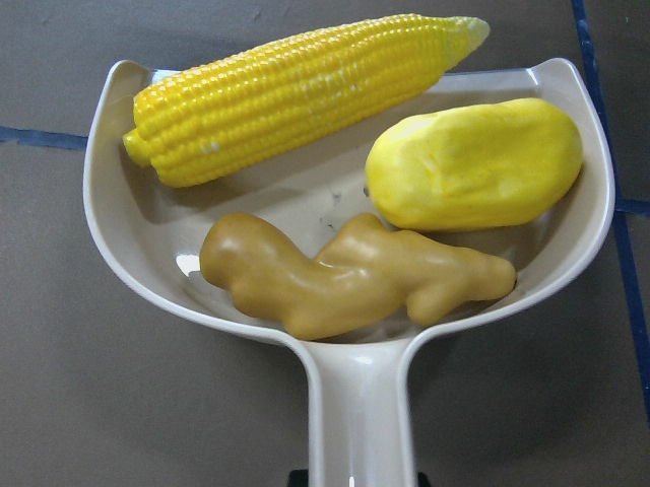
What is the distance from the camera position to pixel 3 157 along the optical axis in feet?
0.799

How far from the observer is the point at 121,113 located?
0.222 metres

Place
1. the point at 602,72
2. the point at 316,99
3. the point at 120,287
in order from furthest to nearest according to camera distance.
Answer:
the point at 602,72 > the point at 120,287 > the point at 316,99

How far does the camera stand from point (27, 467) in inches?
7.91

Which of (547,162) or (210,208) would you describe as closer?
(547,162)

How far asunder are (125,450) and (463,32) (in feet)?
0.824

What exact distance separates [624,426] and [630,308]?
6.5cm

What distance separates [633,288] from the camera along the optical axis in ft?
0.888

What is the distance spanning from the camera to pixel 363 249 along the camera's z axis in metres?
0.186

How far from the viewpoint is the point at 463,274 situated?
0.183 meters

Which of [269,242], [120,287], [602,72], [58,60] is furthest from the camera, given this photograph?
[602,72]

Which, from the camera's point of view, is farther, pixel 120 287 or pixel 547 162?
pixel 120 287

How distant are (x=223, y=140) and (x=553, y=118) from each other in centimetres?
13.9

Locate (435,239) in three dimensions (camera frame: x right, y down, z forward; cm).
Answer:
(4.9, -0.3, 21.0)

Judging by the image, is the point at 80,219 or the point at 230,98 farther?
the point at 80,219

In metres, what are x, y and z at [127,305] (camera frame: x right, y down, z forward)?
(-0.096, 0.029, 0.228)

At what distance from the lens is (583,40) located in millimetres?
330

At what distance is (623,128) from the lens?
31.0cm

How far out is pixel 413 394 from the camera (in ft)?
0.765

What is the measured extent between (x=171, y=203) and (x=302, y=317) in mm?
87

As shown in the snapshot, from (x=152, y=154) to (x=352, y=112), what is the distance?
9.2 centimetres

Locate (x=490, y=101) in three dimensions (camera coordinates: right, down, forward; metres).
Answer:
(0.089, -0.078, 0.257)

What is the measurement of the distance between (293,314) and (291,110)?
0.295 ft
